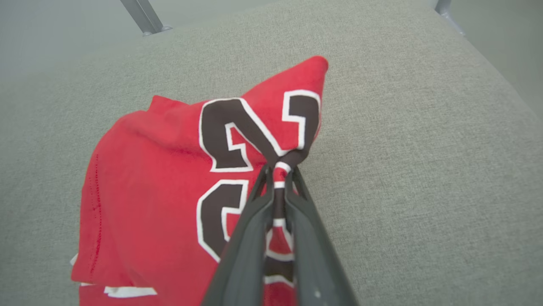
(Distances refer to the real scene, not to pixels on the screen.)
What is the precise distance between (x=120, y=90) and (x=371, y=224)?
0.35 m

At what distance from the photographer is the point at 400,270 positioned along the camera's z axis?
0.15m

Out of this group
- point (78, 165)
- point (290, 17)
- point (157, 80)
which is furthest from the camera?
point (290, 17)

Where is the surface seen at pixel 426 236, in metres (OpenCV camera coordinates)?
(0.116, 0.063, 0.154)

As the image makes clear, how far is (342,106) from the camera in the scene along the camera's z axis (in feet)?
0.71

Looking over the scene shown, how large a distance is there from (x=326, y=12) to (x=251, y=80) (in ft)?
0.58

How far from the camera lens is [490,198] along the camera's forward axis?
0.16m

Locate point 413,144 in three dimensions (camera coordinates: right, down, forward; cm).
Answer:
(12.9, -0.7, 18.8)

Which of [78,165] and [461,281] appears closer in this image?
[461,281]

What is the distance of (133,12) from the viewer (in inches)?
24.35

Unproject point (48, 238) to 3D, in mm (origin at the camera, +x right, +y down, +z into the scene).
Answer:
(-226, 87, 200)

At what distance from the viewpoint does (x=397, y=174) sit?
0.581 feet

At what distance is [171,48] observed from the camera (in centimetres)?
32.9

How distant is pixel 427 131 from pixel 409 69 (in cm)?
8.6

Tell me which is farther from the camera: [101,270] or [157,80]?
[157,80]

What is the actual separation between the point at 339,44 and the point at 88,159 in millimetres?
334

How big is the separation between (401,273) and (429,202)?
0.06 metres

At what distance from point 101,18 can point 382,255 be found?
2.965ft

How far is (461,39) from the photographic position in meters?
0.26

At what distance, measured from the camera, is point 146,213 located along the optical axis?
0.15m

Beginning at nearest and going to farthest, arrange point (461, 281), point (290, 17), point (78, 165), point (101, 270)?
point (461, 281), point (101, 270), point (78, 165), point (290, 17)

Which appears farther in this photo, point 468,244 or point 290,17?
point 290,17

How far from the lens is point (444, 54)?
0.791ft
